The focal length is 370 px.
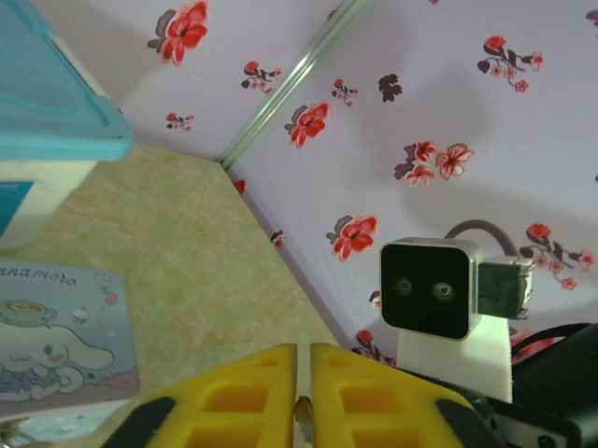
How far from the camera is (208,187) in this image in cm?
77.5

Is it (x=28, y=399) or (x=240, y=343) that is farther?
(x=240, y=343)

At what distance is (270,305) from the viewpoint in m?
0.64

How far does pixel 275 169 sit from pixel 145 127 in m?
0.30

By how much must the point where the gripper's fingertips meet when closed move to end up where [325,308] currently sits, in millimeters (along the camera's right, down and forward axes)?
(57, 155, 706)

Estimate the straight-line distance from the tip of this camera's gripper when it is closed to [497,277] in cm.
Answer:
10.1

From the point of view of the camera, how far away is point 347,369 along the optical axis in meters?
0.07

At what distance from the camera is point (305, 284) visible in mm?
816

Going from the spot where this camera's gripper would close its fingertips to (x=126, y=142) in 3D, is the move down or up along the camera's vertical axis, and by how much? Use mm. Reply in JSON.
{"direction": "up", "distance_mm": 106}

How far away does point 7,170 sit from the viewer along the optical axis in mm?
283

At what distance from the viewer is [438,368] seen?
0.17 m

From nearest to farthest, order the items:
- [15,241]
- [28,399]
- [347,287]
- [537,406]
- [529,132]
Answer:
1. [537,406]
2. [28,399]
3. [15,241]
4. [529,132]
5. [347,287]

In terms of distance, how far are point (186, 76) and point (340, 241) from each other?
44.9 cm

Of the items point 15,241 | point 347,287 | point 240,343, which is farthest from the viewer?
point 347,287

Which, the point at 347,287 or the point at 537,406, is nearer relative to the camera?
the point at 537,406

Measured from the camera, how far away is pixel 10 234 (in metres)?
0.36

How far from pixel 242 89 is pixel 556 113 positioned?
593 millimetres

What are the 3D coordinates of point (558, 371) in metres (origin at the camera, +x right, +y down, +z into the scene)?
(0.139, 0.079, 0.195)

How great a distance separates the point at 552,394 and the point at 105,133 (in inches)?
14.66

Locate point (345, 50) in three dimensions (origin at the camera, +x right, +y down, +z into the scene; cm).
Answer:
(10.0, -37.5, 79.2)

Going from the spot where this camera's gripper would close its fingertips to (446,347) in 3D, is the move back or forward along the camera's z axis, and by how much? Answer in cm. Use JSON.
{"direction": "forward", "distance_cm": 7.3}

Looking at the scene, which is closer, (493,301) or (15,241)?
(493,301)

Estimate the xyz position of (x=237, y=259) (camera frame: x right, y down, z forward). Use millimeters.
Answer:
(-111, 64, 669)

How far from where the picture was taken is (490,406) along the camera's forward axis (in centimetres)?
15.2

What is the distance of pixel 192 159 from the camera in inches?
31.90

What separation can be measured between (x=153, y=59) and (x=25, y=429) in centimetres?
56.5

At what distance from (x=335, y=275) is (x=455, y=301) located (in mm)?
639
